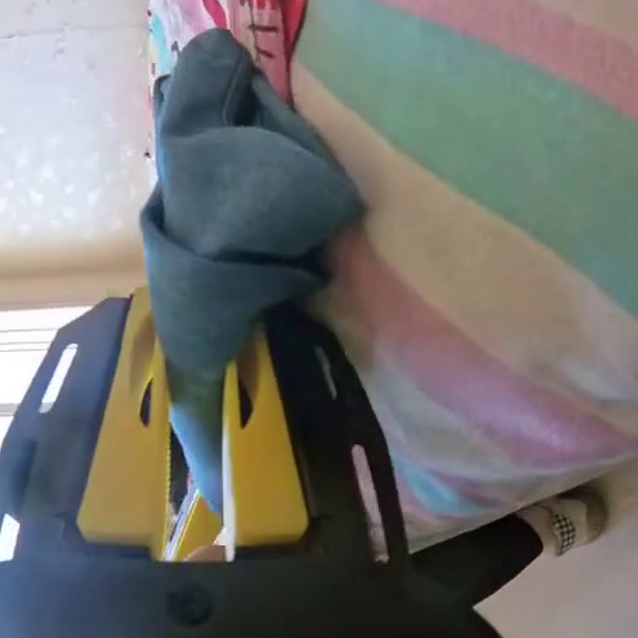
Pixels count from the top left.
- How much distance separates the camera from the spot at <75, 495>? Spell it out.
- Two inches
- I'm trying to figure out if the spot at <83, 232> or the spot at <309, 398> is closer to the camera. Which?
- The spot at <309, 398>
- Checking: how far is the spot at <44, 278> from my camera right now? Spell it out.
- Seventy inches
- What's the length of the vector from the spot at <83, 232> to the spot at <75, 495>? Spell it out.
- Eighty inches
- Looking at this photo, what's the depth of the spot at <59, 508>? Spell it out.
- Two inches
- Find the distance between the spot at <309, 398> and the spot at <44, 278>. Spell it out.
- Eighty-nine inches
